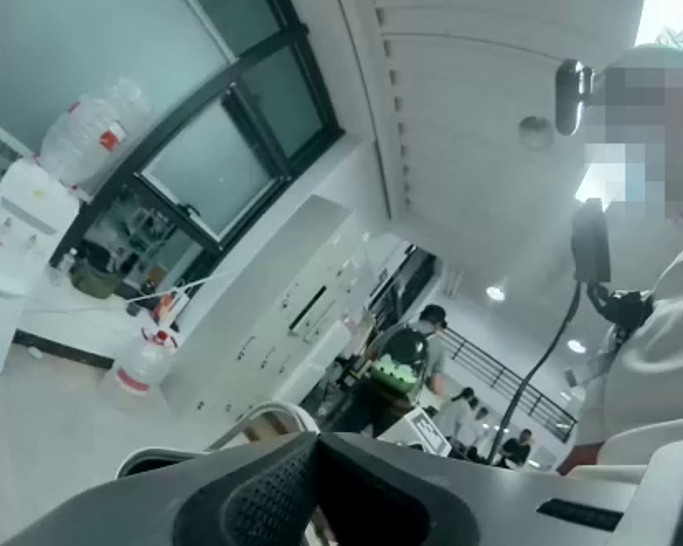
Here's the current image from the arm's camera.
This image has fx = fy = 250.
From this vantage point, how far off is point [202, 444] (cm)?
122
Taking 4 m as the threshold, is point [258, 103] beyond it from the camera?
No
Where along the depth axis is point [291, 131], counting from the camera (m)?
2.00
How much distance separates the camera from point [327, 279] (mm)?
1847
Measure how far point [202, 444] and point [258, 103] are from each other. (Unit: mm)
2439
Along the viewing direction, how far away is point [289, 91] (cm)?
179
